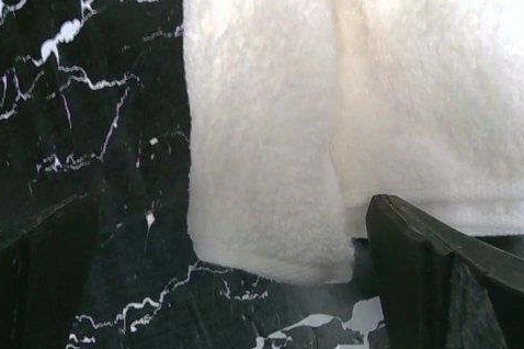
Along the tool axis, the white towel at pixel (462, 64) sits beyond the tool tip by 1.0 in.
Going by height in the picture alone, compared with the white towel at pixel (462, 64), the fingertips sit lower.
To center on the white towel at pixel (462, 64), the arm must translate right.
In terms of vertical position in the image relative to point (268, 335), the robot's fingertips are further up.
